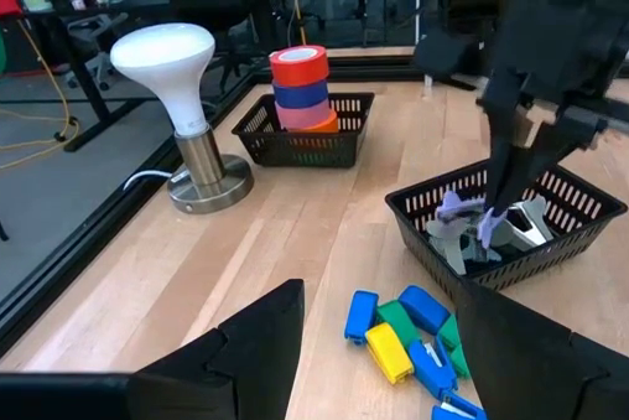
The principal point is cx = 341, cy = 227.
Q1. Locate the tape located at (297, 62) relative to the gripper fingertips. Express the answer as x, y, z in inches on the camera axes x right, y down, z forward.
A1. [-2.2, -7.7, 12.5]

